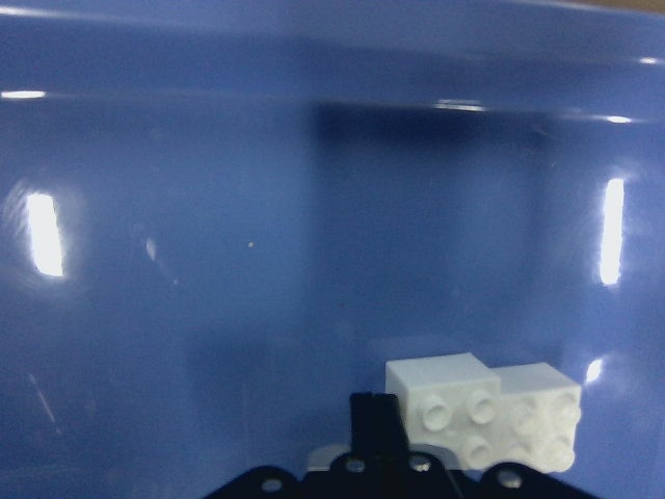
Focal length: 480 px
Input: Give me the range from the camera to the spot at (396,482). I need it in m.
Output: 0.108 m, roughly.
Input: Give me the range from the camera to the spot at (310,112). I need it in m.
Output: 0.139 m, roughly.
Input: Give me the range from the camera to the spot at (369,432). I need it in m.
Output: 0.131 m, roughly.
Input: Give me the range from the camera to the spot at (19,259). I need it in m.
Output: 0.127 m, roughly.
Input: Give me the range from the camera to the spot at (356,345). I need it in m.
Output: 0.158 m, roughly.
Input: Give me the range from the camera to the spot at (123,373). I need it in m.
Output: 0.140 m, roughly.
